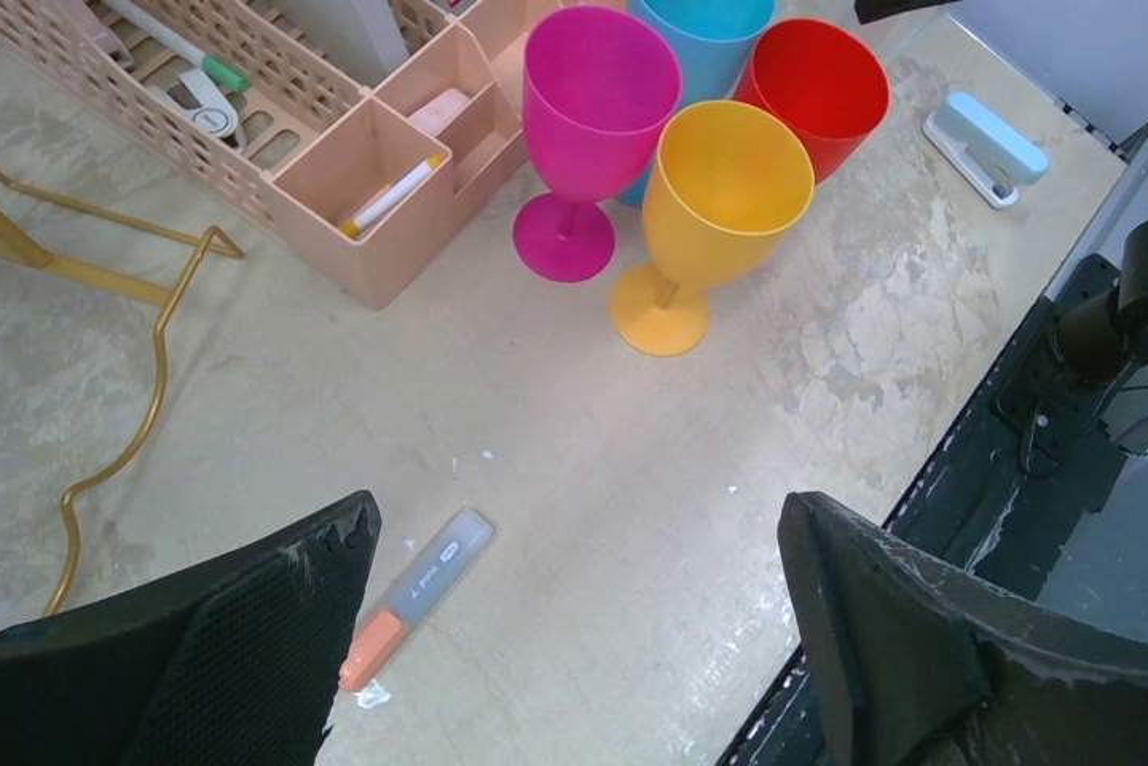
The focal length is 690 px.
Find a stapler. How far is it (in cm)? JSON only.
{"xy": [992, 152], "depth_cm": 57.4}
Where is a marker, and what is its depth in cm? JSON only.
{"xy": [401, 190], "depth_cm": 41.9}
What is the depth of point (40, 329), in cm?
41.0
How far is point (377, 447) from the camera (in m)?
0.43
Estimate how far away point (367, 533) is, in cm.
14.0
